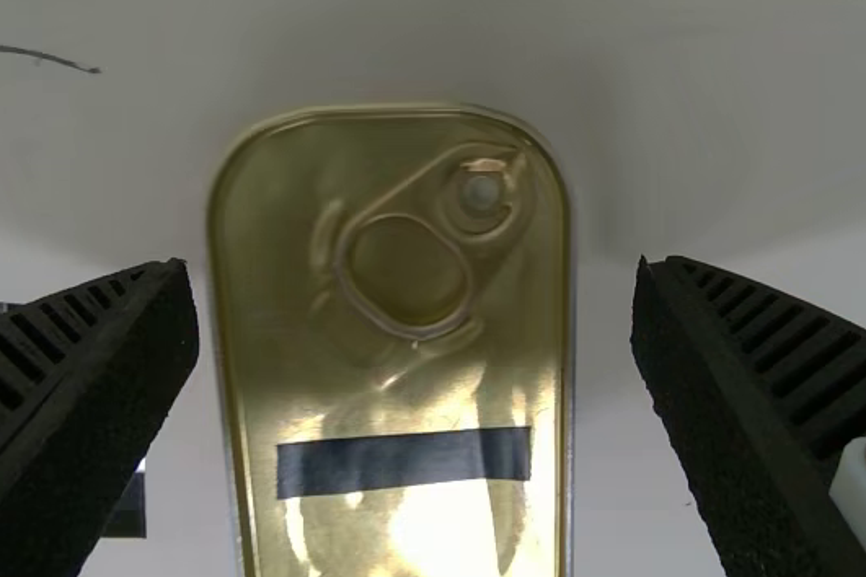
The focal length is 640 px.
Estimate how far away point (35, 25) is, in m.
0.13
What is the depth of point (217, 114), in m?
0.14
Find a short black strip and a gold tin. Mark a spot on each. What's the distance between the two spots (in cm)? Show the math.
Short black strip: at (341, 465), depth ≈ 12.7 cm
Gold tin: at (392, 243), depth ≈ 12.4 cm
Gap across the image ≈ 4.6 cm
Depth gap = 12.7 - 12.4 = 0.3 cm
Total distance = √(gap across the image² + depth gap²) = √(4.6² + 0.3²) = 4.6 cm
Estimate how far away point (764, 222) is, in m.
0.15
